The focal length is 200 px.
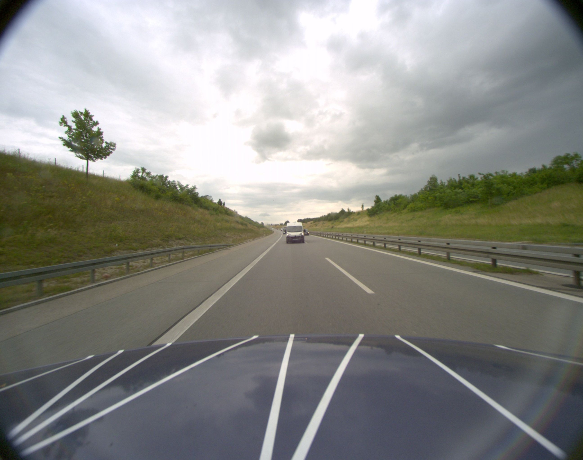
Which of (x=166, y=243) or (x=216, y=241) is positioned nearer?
(x=166, y=243)

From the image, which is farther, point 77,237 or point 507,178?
point 507,178

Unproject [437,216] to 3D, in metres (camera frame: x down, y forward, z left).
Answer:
(-2.89, 38.43, -27.10)

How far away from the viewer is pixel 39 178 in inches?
522

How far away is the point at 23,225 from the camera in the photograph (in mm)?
8426

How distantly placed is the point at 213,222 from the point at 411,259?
26450mm

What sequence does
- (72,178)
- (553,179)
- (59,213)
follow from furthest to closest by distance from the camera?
(553,179), (72,178), (59,213)

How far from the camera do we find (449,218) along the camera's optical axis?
33.3 m

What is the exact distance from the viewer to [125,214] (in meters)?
16.0

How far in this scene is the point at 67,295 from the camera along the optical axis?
216 inches

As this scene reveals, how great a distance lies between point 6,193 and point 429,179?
71.6 m

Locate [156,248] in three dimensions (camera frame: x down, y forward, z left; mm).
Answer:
(1099, 13734, 9116)

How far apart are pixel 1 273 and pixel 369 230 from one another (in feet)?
196

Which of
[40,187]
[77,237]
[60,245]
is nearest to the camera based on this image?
[60,245]

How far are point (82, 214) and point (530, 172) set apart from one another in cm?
5605

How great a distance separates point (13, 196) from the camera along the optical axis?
10.2 meters

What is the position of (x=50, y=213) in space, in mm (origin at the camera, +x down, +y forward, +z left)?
(-925, 10357, 12223)

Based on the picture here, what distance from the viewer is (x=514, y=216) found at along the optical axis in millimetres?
25081

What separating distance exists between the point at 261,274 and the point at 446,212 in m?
43.7

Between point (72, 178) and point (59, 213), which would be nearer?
point (59, 213)

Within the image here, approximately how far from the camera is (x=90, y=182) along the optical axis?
688 inches

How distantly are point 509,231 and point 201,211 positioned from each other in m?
41.5

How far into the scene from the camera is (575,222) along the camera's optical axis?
18.3 meters
